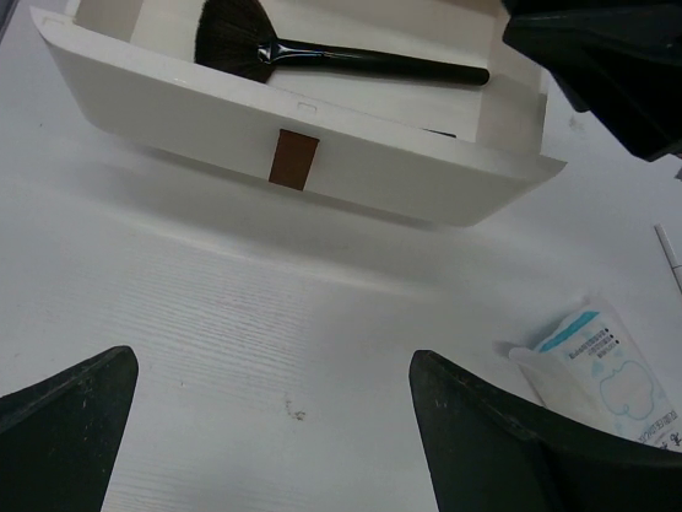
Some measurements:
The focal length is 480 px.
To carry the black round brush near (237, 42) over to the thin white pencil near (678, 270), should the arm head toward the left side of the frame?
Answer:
no
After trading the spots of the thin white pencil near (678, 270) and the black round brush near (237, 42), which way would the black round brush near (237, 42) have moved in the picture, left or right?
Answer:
right
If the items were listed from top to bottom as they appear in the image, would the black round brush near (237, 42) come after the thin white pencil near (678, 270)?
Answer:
no
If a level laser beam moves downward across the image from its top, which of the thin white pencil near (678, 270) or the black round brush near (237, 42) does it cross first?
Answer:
the black round brush
